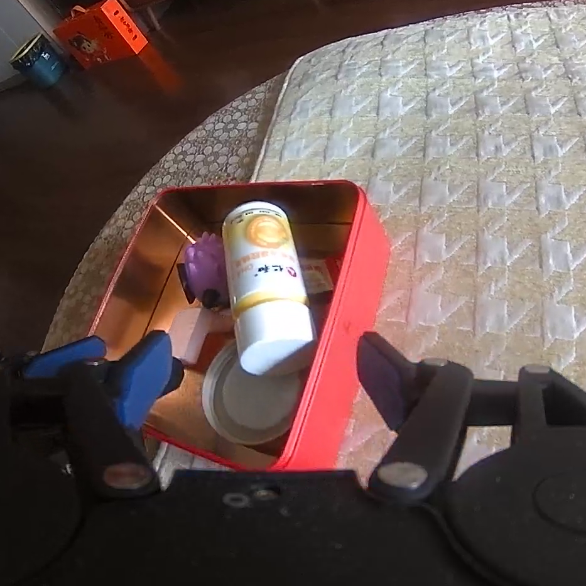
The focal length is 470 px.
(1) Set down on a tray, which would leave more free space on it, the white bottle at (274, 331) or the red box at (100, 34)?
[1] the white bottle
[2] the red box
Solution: [1]
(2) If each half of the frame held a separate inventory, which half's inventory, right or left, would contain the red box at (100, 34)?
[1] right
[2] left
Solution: [2]
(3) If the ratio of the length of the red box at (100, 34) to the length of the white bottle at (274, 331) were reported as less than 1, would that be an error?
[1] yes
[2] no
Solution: [1]
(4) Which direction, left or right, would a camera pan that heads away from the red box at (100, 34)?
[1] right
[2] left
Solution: [1]
